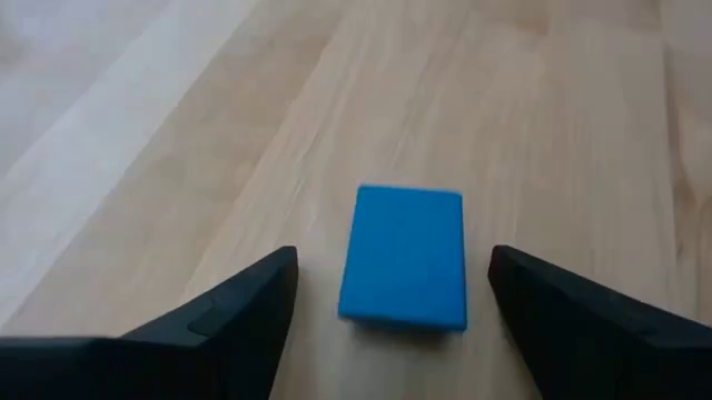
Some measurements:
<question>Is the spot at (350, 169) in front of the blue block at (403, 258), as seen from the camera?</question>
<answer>no</answer>
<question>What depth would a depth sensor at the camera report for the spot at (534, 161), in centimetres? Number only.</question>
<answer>12.0</answer>
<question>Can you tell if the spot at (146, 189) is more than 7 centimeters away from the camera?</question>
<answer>yes</answer>
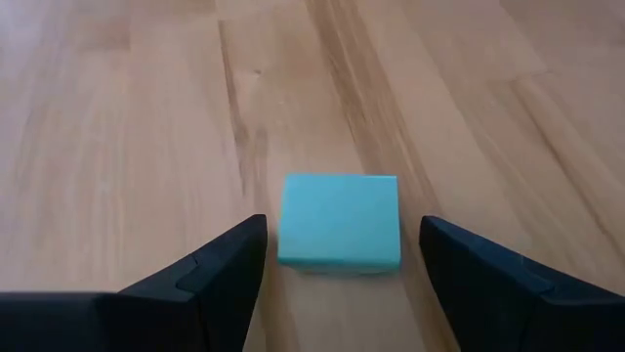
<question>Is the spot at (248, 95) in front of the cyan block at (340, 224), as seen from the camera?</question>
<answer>no</answer>
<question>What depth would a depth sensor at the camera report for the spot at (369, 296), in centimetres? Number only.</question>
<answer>10.3</answer>
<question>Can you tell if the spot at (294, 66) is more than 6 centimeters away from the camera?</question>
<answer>yes</answer>
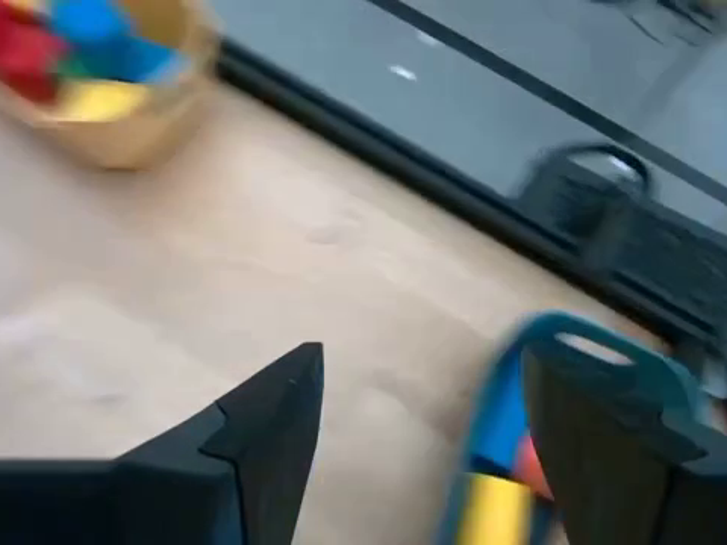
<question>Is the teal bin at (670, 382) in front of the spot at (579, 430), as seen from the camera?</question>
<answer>no</answer>
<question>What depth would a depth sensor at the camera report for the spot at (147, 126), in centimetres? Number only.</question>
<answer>26.6</answer>
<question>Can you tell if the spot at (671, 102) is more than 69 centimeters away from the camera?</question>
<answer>yes</answer>
